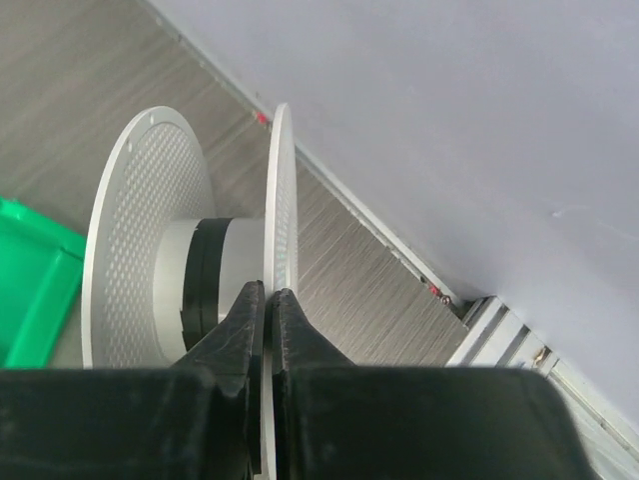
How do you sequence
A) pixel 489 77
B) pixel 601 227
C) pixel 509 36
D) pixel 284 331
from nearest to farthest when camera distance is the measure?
pixel 284 331 < pixel 509 36 < pixel 489 77 < pixel 601 227

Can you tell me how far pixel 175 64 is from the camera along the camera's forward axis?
0.405m

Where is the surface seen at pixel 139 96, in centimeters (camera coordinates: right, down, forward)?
(-16.8, -13.3, 38.7)

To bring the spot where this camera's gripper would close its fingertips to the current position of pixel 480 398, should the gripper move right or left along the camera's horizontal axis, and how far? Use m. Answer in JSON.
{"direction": "right", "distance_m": 0.030}

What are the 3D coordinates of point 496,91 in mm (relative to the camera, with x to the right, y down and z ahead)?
(108, -91, 276)

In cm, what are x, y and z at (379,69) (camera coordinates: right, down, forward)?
(4.3, -12.4, 32.0)

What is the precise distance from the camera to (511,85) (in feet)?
0.875

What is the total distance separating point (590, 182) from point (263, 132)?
0.267m

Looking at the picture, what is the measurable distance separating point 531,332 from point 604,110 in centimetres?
26.9

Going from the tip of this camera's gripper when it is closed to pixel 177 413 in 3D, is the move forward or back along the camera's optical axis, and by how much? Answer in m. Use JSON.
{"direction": "back", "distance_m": 0.116}

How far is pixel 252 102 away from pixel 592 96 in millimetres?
281

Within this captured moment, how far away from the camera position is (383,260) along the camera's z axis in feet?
1.383

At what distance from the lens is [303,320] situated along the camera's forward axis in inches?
4.35

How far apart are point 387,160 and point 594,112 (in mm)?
168

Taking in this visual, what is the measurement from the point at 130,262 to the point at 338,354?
104 mm

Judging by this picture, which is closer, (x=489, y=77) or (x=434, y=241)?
(x=489, y=77)

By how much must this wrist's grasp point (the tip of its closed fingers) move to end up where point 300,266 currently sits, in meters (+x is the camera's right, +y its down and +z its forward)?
(-0.001, 0.004, 0.249)

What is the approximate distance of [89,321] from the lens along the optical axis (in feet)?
0.442

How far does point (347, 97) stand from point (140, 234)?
246 millimetres

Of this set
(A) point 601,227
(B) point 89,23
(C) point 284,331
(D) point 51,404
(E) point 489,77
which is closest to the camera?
(D) point 51,404

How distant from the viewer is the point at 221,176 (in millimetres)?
394

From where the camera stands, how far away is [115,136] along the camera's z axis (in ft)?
1.224

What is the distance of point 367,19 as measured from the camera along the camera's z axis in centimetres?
29.6

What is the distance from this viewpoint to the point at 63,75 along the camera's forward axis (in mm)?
371

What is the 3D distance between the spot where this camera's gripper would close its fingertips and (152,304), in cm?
5.7

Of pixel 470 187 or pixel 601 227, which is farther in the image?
pixel 470 187

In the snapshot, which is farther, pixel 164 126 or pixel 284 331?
pixel 164 126
